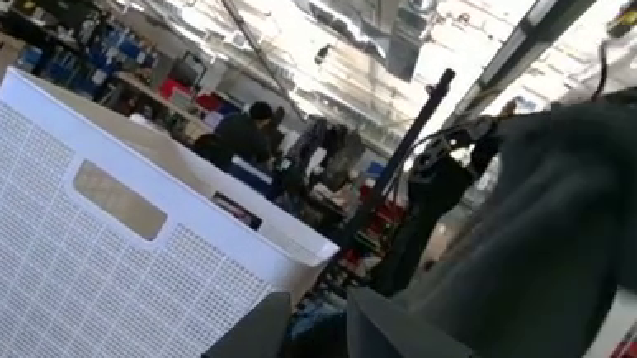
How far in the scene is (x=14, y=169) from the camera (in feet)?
1.334

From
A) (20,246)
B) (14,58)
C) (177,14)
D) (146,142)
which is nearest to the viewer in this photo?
(20,246)

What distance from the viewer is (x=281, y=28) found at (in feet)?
17.584

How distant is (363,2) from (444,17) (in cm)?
109.7

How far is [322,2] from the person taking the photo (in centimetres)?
527.2

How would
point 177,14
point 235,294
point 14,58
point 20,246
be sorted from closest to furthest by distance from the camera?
point 235,294 < point 20,246 < point 14,58 < point 177,14

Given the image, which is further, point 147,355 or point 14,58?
point 14,58

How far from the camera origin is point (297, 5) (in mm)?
5336

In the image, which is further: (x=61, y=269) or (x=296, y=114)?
(x=296, y=114)

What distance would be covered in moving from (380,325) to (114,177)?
1.125ft

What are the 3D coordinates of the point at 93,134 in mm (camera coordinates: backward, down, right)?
(-390, -34, -170)

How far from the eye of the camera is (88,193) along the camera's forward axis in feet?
1.292

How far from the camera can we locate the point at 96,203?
1.288ft

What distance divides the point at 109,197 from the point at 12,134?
0.100 metres

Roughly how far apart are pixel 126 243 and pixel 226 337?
33.7cm

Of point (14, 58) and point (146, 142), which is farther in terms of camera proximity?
point (14, 58)

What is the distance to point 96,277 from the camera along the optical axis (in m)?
0.394

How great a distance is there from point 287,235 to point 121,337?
1.137 ft

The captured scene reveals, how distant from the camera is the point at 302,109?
5.405 meters

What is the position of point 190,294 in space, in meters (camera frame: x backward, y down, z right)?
(-0.380, 0.085, -0.094)

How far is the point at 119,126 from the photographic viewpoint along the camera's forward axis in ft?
1.947

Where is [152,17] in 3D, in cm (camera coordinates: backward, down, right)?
(-525.2, -159.1, -164.5)

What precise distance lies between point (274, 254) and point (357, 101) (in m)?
5.086
